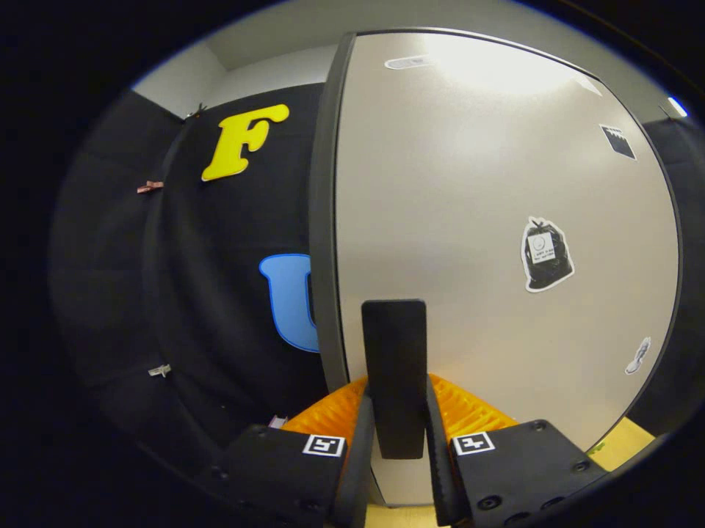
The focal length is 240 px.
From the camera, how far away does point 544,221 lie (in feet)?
0.371

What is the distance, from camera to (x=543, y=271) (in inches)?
4.50

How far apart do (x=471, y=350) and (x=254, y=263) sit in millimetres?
637

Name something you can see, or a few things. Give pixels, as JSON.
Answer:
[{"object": "shoe cabinet door", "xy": [482, 220]}]

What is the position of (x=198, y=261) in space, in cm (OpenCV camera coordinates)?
(-48.4, -1.5, 63.9)

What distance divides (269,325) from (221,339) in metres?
0.188

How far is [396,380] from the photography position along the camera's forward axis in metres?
0.102

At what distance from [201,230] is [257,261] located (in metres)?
0.240

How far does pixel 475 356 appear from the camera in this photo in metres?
0.124

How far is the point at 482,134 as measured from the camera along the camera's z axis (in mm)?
117

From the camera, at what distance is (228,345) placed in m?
0.636

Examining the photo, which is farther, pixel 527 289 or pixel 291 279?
pixel 291 279

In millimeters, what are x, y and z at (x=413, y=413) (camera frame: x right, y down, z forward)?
(27, 89, 99)

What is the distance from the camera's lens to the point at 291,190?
2.133 ft

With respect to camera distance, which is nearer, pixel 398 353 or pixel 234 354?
pixel 398 353

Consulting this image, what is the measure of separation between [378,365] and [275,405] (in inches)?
29.58

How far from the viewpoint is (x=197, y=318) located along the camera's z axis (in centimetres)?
63.4

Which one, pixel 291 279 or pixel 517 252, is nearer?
pixel 517 252
